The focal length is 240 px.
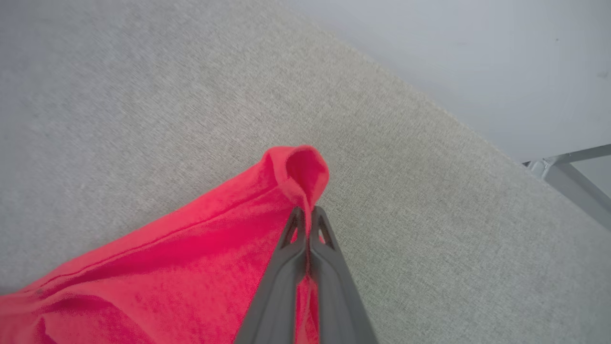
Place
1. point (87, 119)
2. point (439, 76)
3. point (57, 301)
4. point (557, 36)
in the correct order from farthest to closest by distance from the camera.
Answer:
point (439, 76)
point (557, 36)
point (87, 119)
point (57, 301)

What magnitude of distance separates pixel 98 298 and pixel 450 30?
0.450m

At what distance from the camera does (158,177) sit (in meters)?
0.173

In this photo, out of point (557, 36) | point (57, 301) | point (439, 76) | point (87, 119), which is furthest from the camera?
point (439, 76)

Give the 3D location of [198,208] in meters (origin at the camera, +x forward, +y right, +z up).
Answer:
(0.161, -0.071, -0.025)

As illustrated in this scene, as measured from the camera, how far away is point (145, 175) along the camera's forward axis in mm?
173

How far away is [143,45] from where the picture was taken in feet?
0.645

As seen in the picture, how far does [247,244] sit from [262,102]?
0.351 ft

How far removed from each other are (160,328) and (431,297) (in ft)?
0.579

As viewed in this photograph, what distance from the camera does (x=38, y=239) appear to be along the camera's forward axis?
17.1 centimetres

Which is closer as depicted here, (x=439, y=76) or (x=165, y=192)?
(x=165, y=192)

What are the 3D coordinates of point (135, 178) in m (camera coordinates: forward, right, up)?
(0.173, -0.124, -0.005)

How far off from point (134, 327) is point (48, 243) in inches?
3.94

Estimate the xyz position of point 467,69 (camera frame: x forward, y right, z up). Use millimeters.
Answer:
(335, 237, 148)

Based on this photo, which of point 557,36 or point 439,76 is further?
point 439,76

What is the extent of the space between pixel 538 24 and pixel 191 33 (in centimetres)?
35.1

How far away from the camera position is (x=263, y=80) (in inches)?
7.50

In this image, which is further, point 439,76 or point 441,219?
point 439,76

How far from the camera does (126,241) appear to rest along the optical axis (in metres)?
0.155

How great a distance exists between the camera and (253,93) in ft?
0.615

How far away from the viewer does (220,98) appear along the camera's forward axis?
18.6 centimetres

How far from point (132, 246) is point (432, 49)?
0.421 metres

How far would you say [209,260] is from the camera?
0.510ft
